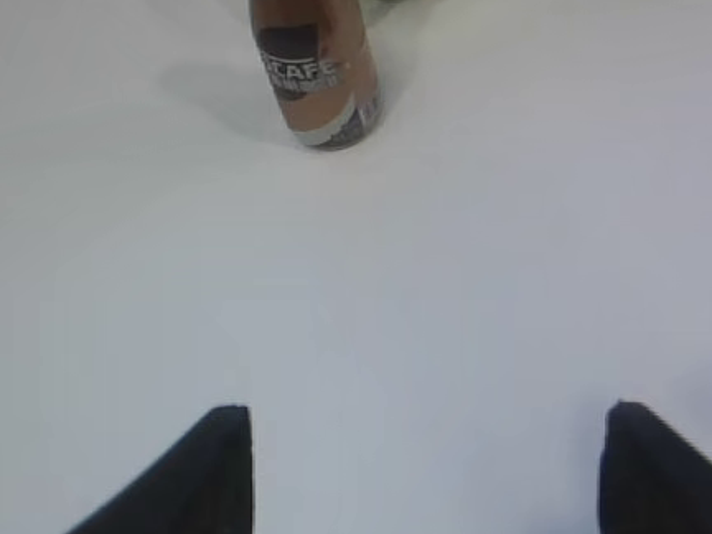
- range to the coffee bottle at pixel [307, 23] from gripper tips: 31.5 centimetres.
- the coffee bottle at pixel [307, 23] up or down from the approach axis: Up.
